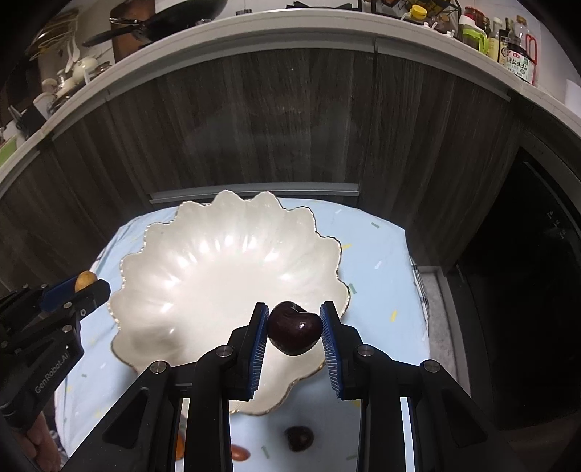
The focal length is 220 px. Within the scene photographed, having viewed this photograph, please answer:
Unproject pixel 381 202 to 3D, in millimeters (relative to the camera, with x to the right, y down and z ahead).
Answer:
(227, -124, 538)

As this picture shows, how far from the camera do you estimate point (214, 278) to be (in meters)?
0.30

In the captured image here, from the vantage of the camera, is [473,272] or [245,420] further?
[473,272]

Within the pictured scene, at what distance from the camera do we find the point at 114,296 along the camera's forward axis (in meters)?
0.21

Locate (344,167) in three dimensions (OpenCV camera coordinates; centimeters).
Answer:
(11.5, -18.6, 47.4)

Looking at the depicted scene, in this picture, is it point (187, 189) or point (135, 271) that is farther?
point (187, 189)

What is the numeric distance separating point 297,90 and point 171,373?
44.3 centimetres

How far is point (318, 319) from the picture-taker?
11.0 cm

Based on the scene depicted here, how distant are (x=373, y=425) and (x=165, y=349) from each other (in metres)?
0.27

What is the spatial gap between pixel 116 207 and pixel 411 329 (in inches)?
33.74

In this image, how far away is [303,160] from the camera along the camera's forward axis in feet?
1.53

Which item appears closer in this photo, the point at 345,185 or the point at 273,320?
the point at 273,320

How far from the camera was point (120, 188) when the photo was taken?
518mm

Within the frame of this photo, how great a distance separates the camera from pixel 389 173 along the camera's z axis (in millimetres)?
470

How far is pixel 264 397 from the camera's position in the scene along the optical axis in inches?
6.47

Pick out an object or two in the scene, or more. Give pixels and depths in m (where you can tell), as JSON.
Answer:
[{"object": "longan", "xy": [85, 280]}, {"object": "small red fruit", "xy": [240, 452]}, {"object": "dark red cherry", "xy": [295, 333], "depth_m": 0.103}]

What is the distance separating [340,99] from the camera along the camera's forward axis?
34.9 cm

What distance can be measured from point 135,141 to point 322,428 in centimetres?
66.1
